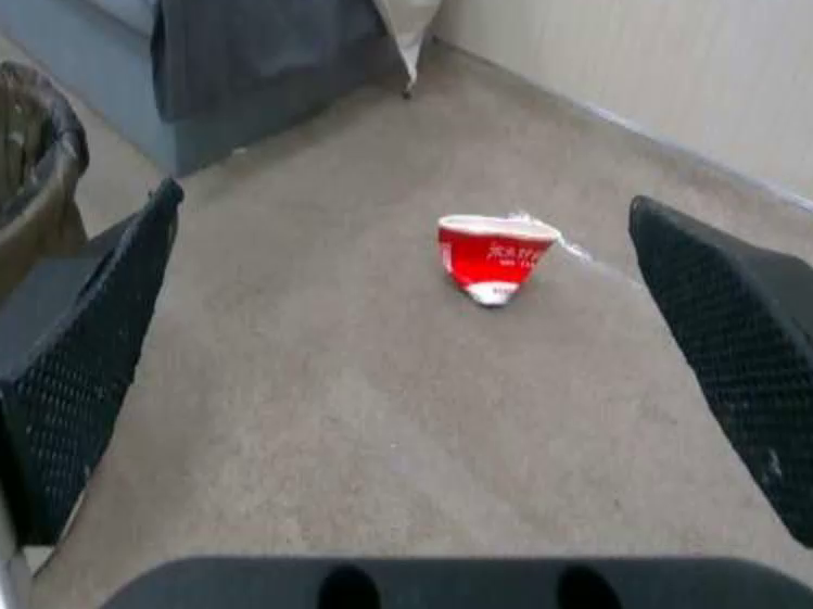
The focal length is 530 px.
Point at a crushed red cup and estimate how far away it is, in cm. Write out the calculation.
Location: (493, 254)
Endpoints: (442, 261), (538, 261)
Span in pixels = 538 - 442 = 96 px
Physical span ≈ 13.1 cm
Distance = focal length × physical span / span in pixels = 530 × 13.1 / 96 = 72.3 cm
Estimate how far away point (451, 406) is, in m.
0.593
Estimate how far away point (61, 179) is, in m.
0.347
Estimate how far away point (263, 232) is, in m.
0.764
